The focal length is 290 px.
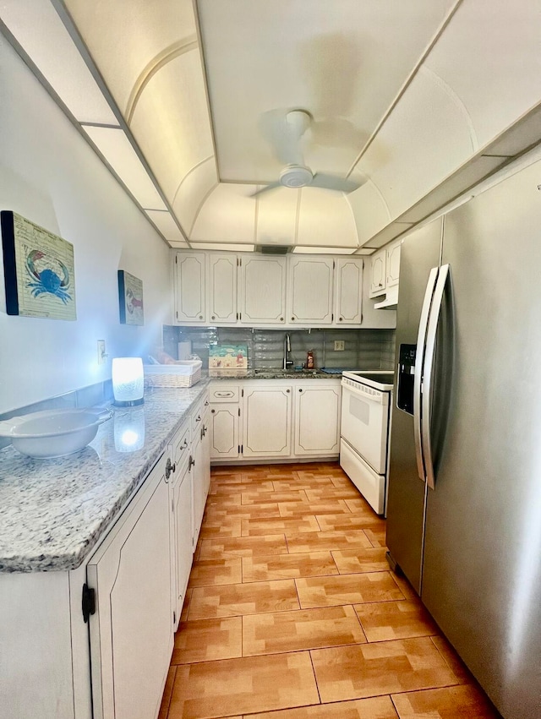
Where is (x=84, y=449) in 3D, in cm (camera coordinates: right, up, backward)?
(-56, -27, -89)

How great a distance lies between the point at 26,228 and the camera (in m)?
0.94

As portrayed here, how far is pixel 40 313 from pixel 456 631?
1903mm

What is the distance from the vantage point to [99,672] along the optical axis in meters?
0.54

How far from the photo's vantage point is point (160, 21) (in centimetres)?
107

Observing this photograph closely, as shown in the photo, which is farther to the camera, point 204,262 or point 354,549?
point 204,262

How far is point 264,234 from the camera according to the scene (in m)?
2.65

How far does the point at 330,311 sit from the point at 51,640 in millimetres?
2908

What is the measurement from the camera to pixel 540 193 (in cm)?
81

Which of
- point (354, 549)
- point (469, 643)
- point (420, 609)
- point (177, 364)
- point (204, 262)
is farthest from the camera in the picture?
point (204, 262)

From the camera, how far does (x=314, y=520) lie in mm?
2043

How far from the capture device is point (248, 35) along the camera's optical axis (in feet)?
3.80

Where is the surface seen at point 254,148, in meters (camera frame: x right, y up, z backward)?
(-0.10, 1.33, -1.84)

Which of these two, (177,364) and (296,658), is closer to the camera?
(296,658)

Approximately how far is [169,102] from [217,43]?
1.14 ft

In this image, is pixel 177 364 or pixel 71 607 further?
pixel 177 364

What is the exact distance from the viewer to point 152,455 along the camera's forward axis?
0.85 meters

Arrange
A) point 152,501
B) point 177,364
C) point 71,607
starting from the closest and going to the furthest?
point 71,607
point 152,501
point 177,364

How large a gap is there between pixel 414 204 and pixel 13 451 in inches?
93.0

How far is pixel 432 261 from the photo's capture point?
4.07ft

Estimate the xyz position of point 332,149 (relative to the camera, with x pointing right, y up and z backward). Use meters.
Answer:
(0.39, 1.33, -1.86)

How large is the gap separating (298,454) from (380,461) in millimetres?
982

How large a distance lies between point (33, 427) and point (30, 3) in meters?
1.14
